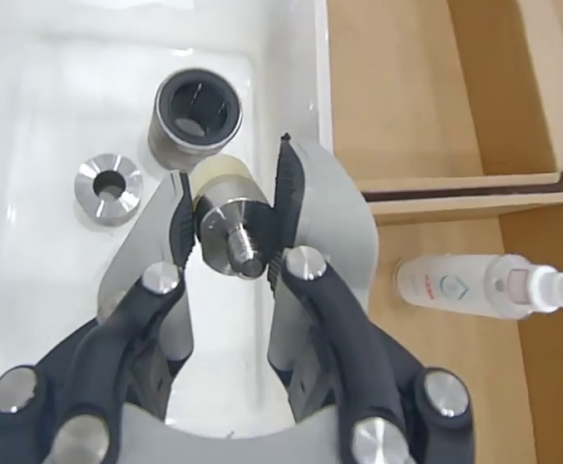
- Between the spot at pixel (155, 15) and the spot at pixel (223, 362), what's the distance? Report lengths in mm.
- 244 millimeters
- Find the distance between the spot at pixel (155, 15) and the camera. Report lengths in mm.
- 248 millimeters
- In terms of distance to the camera, which is greater: the spot at pixel (11, 260) or the spot at pixel (549, 73)?
- the spot at pixel (549, 73)
- I want to know how far the spot at pixel (549, 73) is from the spot at pixel (11, 260). Report lengths in mm.
- 461 millimeters
- depth from camera for the spot at pixel (104, 33)
Report lengths in mm.
- 264 millimeters
- So how far away from us is the spot at pixel (223, 362) in this picture? Report lengths in mm.
- 289 millimeters
